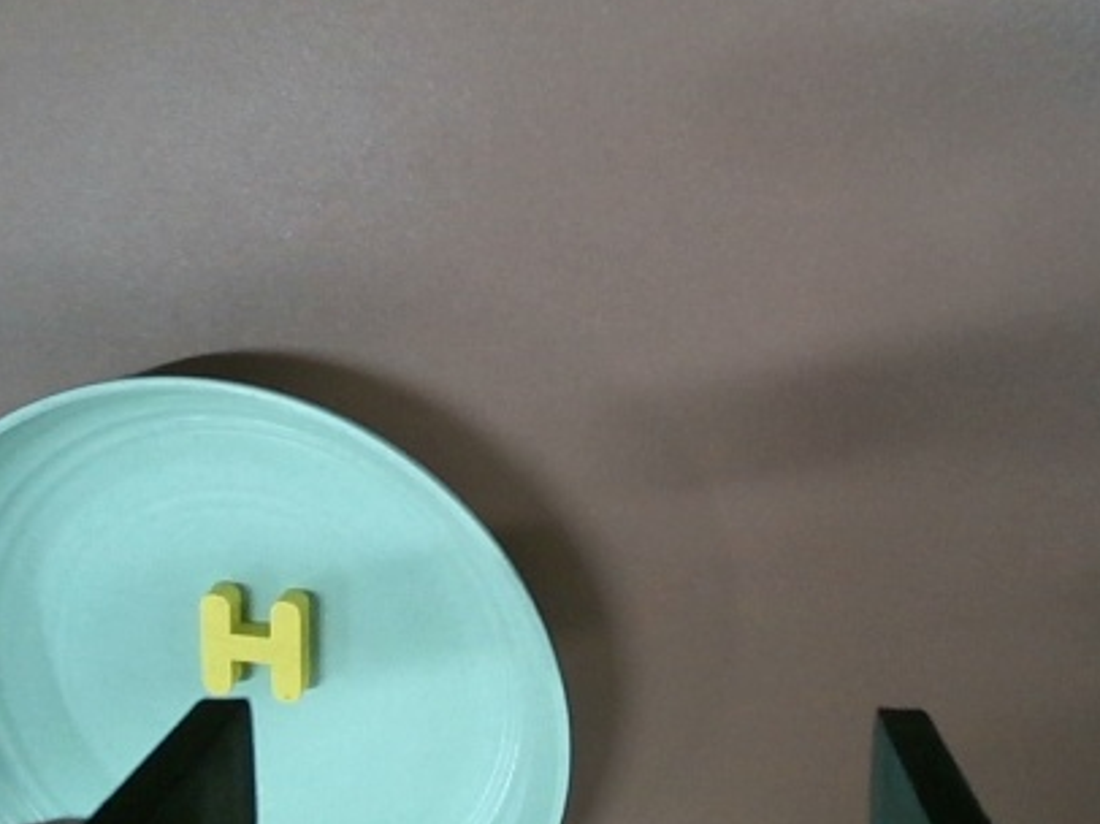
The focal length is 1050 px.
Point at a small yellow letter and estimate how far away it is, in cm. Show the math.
Position in the image: (234, 643)
Edges: (201, 642), (310, 642)
Size in the image = 310 - 201 = 109 px
Actual size ≈ 3.2 cm
Depth = focal length * actual size / size in the image = 1050 * 3.2 / 109 = 30.8 cm
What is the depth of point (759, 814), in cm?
31.1
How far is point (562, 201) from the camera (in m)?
0.27
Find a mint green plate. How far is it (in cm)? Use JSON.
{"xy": [47, 567], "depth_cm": 30.3}
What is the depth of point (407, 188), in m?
0.27
